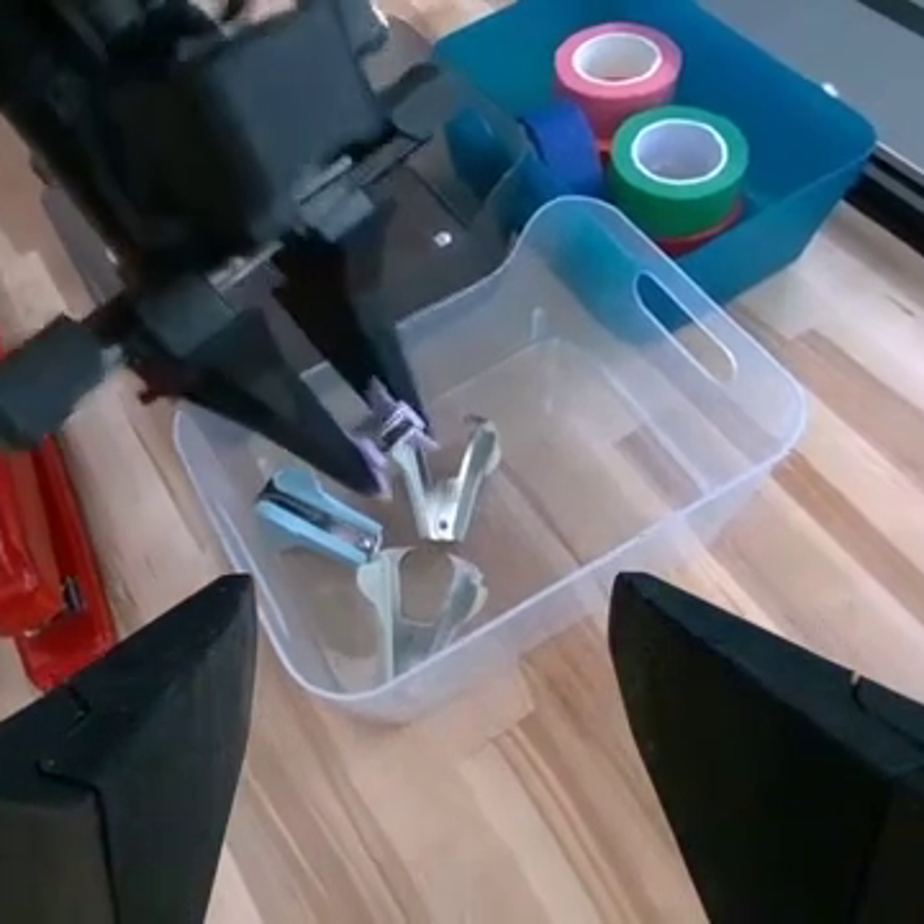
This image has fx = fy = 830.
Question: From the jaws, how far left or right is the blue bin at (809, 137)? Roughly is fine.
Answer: right 19cm

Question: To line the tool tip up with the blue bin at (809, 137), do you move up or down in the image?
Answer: up

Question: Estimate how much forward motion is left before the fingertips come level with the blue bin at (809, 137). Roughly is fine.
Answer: 31cm

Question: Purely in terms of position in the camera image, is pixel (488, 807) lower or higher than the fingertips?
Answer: lower

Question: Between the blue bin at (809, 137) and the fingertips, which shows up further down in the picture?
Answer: the fingertips

